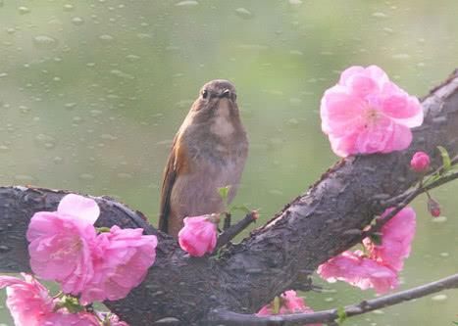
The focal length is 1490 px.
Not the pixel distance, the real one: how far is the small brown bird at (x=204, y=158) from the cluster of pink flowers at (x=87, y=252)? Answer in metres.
0.274
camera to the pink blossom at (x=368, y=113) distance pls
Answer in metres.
0.721
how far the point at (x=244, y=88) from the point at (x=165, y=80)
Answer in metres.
0.065
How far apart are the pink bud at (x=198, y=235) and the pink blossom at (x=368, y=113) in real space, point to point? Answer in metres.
0.108
